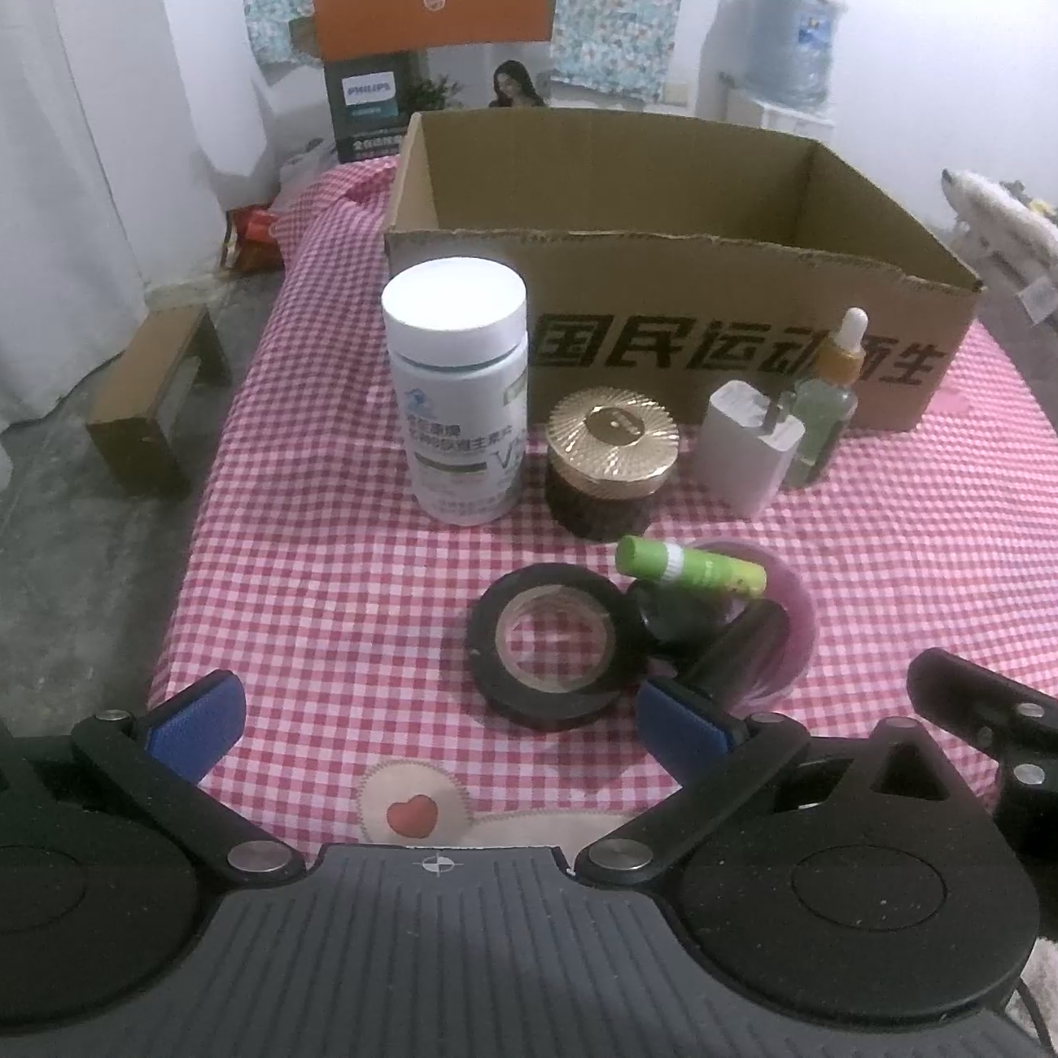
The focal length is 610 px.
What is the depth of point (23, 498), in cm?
94.1
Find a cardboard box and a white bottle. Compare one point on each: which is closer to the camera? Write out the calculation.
Cardboard box: at (684, 255), depth ~ 21.4 cm
White bottle: at (454, 313), depth ~ 19.1 cm
Comparison: 19.1 < 21.4
Closer to the camera: white bottle
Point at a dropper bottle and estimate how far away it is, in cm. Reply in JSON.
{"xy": [825, 405], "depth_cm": 22.9}
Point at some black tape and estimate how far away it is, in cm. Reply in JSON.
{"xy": [540, 706], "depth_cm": 20.6}
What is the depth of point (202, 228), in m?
1.21
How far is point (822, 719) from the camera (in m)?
0.20
